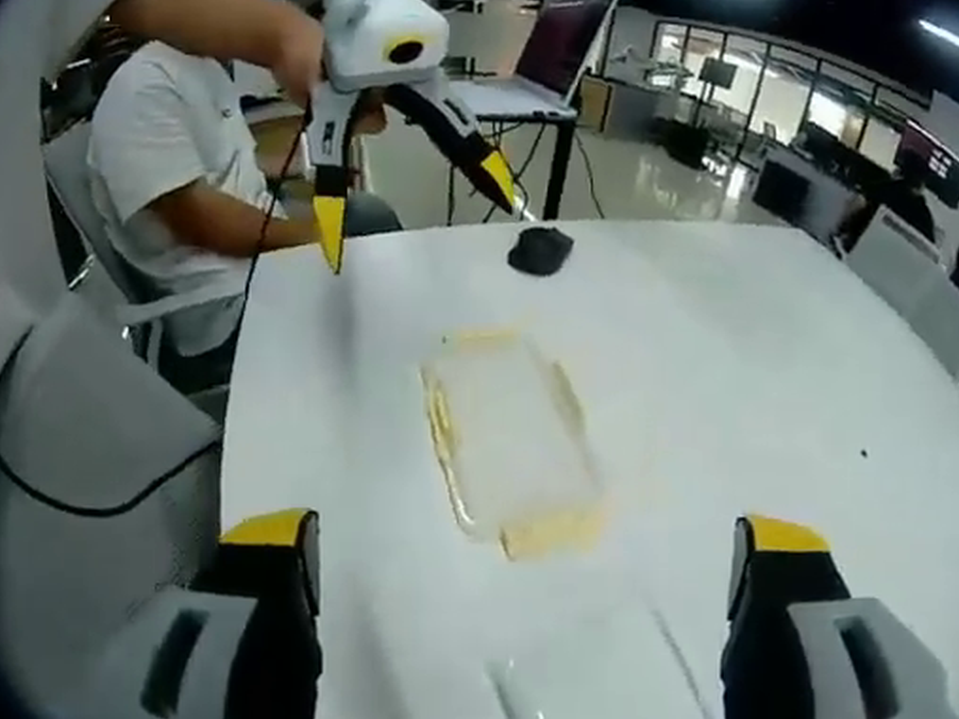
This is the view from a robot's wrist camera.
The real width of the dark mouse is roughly 61 millimetres.
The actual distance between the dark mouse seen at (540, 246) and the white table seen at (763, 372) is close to 302 millimetres.
